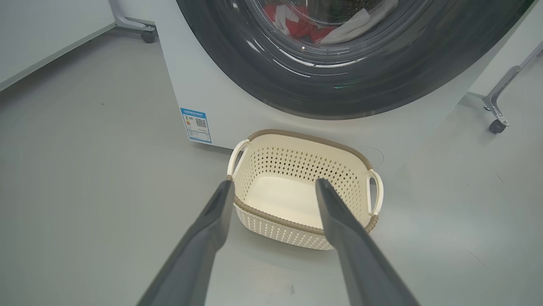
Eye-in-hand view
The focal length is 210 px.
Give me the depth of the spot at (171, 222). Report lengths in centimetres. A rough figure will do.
It's roughly 45 centimetres from the lens.
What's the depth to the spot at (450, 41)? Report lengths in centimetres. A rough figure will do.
Approximately 27 centimetres.
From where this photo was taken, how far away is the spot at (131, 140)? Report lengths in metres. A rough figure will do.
I'd estimate 0.59 metres.
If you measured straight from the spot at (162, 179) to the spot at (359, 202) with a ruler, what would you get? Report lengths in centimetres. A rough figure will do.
Around 47 centimetres.
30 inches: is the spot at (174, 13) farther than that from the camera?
No.
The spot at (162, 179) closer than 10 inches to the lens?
No.
